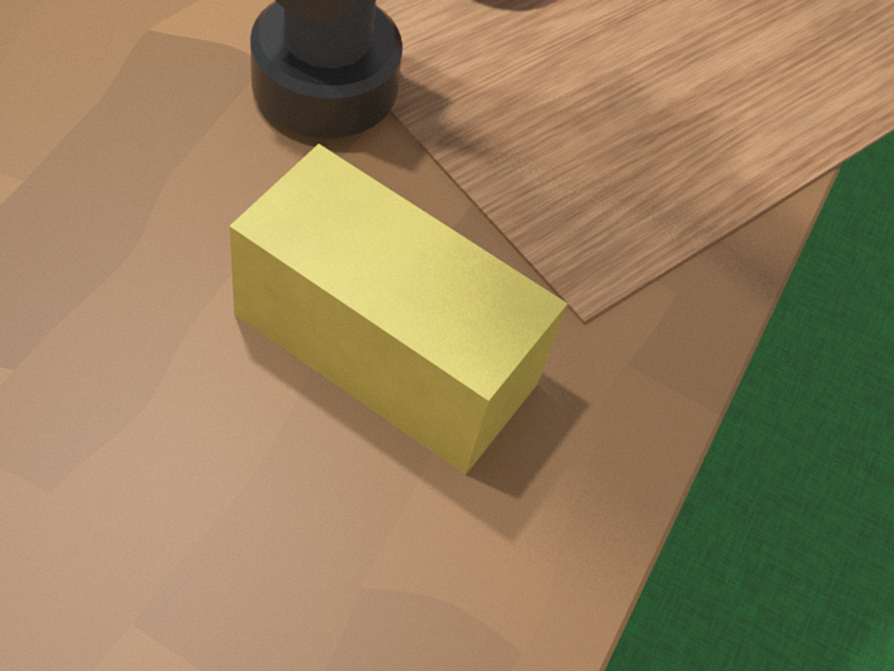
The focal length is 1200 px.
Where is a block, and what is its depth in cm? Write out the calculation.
Position in the image: (391, 305)
Opposite edges: (252, 205), (527, 396)
Apparent span = √((527 - 252)² + (396 - 205)²) = 335 px
Real span ≈ 13.6 cm
Depth = focal length × real span / apparent span = 1200 × 13.6 / 335 = 48.7 cm
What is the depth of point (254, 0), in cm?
62.0
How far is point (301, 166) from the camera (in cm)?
48.5
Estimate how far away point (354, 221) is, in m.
0.473
